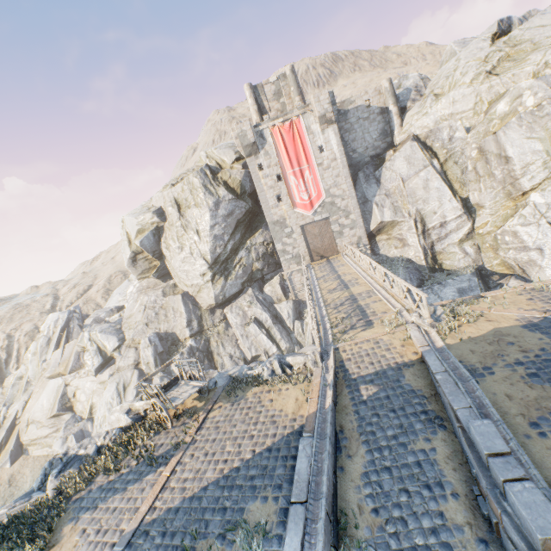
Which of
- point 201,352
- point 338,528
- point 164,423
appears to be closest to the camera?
point 338,528

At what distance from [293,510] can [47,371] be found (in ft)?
124

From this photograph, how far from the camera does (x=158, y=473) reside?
7.85 m

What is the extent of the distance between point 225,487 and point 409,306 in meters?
9.75

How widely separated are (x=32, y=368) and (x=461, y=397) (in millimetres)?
44137

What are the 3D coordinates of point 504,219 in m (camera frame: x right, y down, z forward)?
(17.35, -4.28, 20.91)

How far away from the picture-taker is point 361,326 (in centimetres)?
1195

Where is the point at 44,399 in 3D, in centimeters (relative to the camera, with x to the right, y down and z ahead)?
(-2461, 1315, 2933)

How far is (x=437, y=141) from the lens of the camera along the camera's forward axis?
82.9 ft

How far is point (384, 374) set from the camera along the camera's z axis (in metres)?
9.16

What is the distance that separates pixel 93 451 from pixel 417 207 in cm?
2810

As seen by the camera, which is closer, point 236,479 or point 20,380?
point 236,479

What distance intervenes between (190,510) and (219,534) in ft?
3.62

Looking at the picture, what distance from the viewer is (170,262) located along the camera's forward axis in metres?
31.6

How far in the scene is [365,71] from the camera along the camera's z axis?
79.2 metres

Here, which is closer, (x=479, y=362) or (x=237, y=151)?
(x=479, y=362)

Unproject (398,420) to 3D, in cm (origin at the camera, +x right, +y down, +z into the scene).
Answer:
(339, 401, 762)

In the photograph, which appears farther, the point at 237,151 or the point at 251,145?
the point at 237,151

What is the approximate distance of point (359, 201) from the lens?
28.9m

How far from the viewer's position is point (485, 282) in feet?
72.1

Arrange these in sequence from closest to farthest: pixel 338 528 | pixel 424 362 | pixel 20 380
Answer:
pixel 338 528, pixel 424 362, pixel 20 380

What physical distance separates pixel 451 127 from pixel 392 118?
5531mm

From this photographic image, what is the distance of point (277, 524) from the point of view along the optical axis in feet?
18.0
